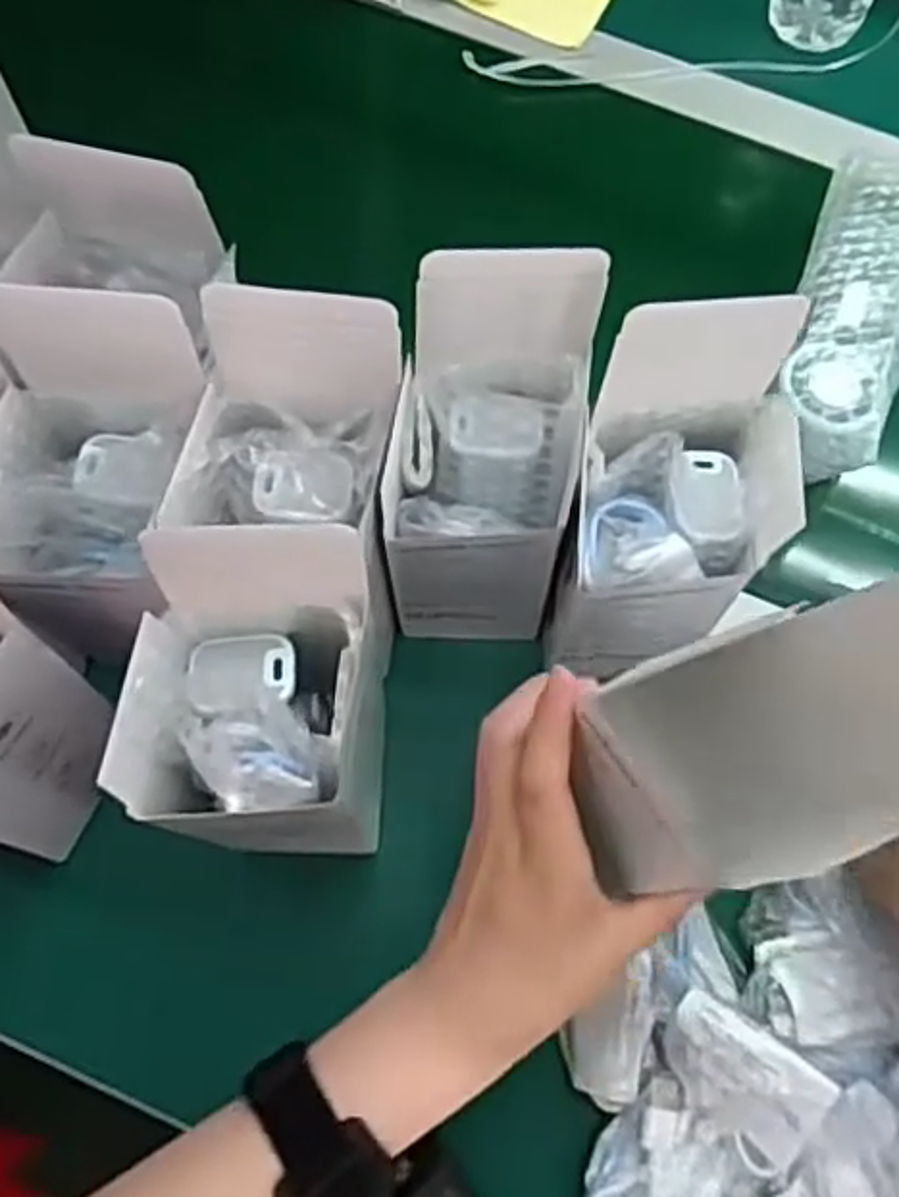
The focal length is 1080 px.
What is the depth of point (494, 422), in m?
0.428
